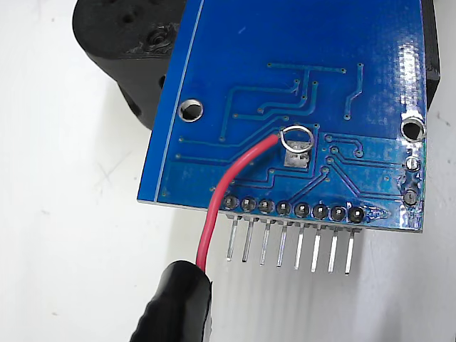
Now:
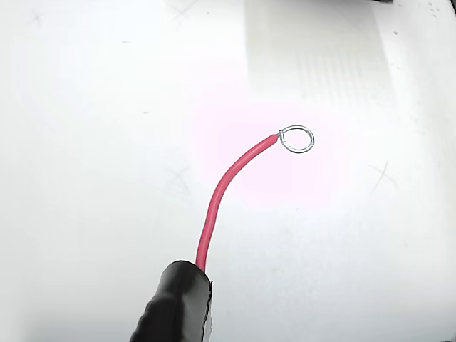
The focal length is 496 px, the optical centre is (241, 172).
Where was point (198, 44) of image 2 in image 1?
[112, 231]
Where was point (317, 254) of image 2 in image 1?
out of view
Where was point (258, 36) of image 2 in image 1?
[185, 226]
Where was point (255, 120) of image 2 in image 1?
out of view
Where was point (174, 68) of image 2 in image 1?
[83, 264]
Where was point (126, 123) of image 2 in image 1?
[35, 324]
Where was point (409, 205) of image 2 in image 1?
out of view
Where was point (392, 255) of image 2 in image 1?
out of view
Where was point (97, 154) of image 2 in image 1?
out of view
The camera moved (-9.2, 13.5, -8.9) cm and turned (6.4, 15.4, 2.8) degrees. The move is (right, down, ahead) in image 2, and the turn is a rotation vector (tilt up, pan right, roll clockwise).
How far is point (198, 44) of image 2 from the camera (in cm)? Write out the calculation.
Match in image 1: (112, 231)
Lens distortion: too large to triangulate
Estimated depth ≈ 28.9 cm
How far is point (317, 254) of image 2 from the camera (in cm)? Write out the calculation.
Match in image 1: out of view, so can't triangulate
Estimated depth ≈ 23.6 cm
